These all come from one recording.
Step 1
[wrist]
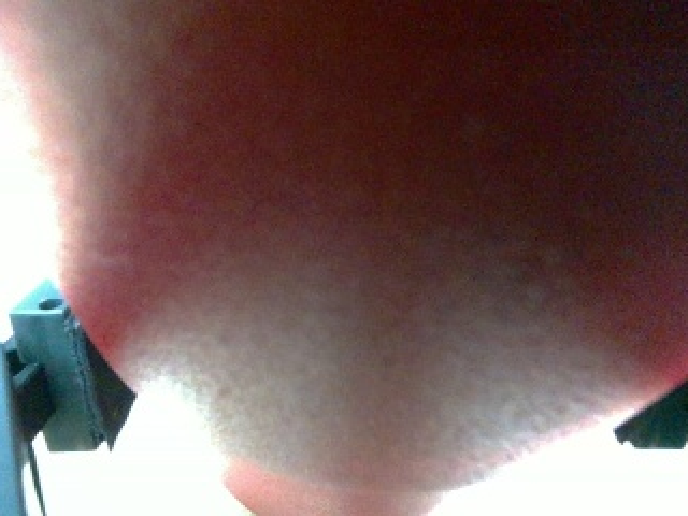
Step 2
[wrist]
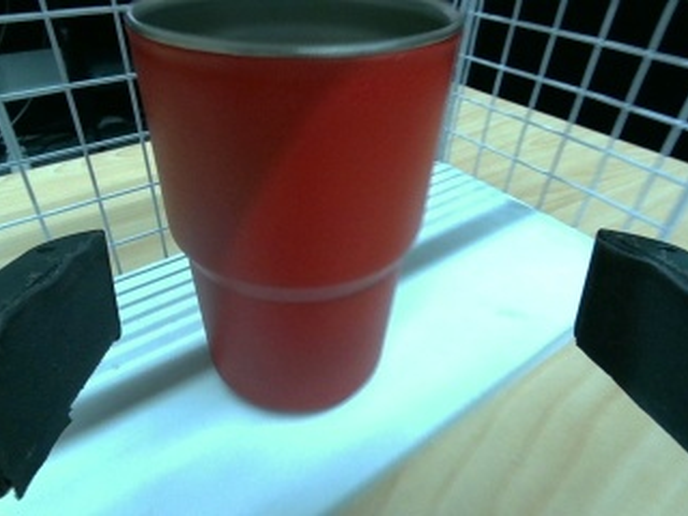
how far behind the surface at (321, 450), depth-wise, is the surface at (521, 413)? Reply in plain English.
34mm.
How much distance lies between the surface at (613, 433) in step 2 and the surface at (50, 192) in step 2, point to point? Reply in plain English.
I'd say 365mm.
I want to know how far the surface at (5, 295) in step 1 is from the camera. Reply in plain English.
About 149mm from the camera.
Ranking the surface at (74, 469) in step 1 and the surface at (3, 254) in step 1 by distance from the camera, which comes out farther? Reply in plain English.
Probably the surface at (3, 254) in step 1.
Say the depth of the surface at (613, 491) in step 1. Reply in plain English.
The camera is 129mm from the surface at (613, 491) in step 1.
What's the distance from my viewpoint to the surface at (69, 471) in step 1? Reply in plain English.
Around 115mm.
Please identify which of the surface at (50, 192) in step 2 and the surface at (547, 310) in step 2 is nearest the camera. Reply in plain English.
The closer one is the surface at (547, 310) in step 2.
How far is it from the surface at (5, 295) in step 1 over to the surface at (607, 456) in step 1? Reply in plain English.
About 193mm.
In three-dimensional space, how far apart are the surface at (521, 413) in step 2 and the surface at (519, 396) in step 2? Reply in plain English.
9mm or so.
